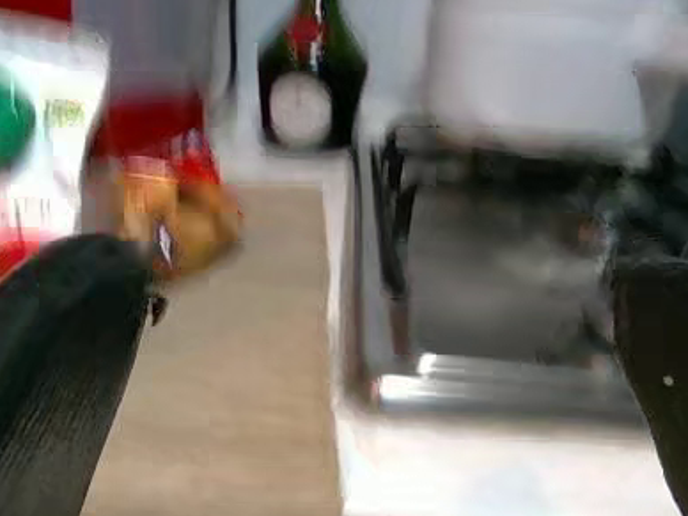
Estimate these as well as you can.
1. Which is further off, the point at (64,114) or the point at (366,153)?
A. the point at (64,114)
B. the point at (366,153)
B
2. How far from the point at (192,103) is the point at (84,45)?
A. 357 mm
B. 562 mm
A
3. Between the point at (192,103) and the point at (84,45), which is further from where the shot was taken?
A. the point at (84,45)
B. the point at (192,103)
B
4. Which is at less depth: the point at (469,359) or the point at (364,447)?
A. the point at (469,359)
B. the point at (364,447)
B
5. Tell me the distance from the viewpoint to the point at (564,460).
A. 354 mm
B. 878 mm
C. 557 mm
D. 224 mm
D
